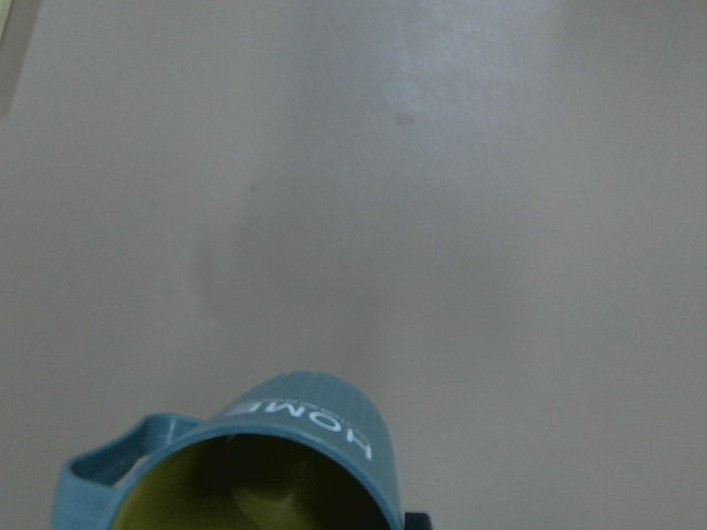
The range from the camera to the surface at (256,106) is 35.2cm.
The distance between the lens and the surface at (528,413) is 33.2cm.
The surface at (168,204) lies at a distance from the surface at (528,413) of about 27.6cm.
Seen from the camera, the surface at (93,53) lies at a depth of 35.5cm.
Looking through the camera, the surface at (407,208) is about 34.6cm away.
